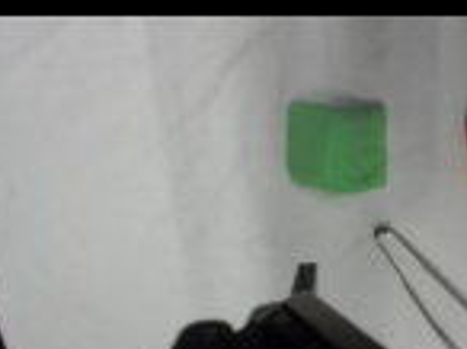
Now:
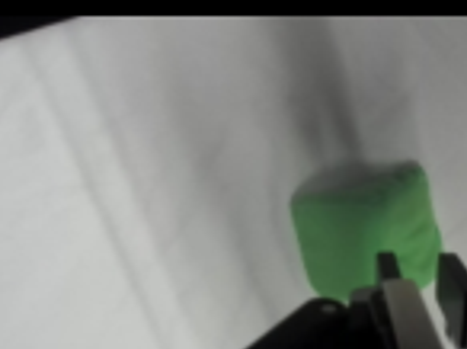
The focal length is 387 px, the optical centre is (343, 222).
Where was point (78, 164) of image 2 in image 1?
[147, 43]
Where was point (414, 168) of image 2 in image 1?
[379, 105]
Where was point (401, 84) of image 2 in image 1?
[381, 42]
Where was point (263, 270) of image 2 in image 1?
[257, 152]
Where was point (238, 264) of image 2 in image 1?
[240, 143]
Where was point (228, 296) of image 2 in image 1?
[228, 164]
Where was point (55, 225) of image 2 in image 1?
[122, 82]
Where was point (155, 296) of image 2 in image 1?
[177, 151]
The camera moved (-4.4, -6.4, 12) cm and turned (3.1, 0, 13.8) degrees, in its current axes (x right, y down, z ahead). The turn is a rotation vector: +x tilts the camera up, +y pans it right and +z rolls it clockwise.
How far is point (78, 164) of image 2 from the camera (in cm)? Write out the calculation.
In image 1: (147, 43)
Lens distortion: small
With the camera's turn undone = (147, 43) rotated by (-3.1, 0, -13.8) degrees = (117, 118)
Parallax in y = 118 - 164 = -46 px
Pixels from centre = 118 - 222 = -104 px
Depth = (focal length * move down - pixels from centre * move ahead) / parallax = (387 * (-6.4) - (-104) * 12) / (-46) = (-2476.8 - (-1248)) / (-46) = -1228.8 / (-46) = 26.7 cm
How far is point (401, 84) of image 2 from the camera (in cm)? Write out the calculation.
In image 1: (381, 42)
Lens distortion: small
With the camera's turn undone = (381, 42) rotated by (-3.1, 0, -13.8) degrees = (340, 63)
Parallax in x = 340 - 401 = -61 px
Pixels from centre = 340 - 343 = -3 px
Depth = (focal length * move right - pixels from centre * move ahead) / parallax = (387 * (-4.4) - (-3) * 12) / (-61) = (-1702.8 - (-36)) / (-61) = -1666.8 / (-61) = 27.3 cm
